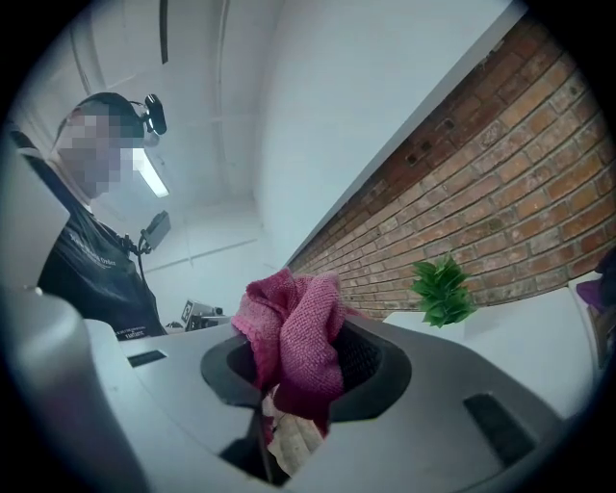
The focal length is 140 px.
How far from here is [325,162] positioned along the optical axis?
0.71 m

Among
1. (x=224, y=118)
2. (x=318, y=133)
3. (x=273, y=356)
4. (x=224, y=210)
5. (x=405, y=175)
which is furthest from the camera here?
(x=224, y=210)

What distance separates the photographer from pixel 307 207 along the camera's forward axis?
103.4cm

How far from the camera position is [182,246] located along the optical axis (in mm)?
2252

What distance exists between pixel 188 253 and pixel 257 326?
3.06 meters

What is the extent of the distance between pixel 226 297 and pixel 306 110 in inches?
106.80

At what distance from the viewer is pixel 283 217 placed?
1556mm

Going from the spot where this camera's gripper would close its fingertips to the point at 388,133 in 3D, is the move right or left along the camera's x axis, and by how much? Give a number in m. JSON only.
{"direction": "right", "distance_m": 0.286}

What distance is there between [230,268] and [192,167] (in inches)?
70.84

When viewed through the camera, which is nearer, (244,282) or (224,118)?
(224,118)

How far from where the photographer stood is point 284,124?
0.96 metres

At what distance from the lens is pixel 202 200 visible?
2500 millimetres

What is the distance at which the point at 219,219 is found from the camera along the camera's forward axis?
8.622ft

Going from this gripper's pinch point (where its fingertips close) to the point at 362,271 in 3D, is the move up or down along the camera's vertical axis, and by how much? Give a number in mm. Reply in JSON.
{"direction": "down", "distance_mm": 120}

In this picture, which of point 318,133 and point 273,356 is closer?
point 273,356

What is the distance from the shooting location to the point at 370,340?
6.8 cm

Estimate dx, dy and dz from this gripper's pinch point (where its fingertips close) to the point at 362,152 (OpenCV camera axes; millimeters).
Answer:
(232, -422, 396)

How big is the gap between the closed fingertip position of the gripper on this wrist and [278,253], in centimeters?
217.7

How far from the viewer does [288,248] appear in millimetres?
1728

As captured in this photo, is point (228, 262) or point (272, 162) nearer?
point (272, 162)

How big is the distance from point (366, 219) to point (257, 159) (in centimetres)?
189.8

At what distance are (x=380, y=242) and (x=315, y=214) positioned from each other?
45.5 centimetres

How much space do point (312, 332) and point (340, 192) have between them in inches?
28.01

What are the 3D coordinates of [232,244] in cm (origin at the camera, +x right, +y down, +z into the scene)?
(-138.9, -1.4, 258.0)

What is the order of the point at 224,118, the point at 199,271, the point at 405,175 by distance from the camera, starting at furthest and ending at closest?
the point at 199,271 > the point at 224,118 > the point at 405,175

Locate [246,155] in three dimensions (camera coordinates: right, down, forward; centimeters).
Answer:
(-93.3, -141.5, 199.9)

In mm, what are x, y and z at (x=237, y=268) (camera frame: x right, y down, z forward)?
(-1247, 424, 2482)
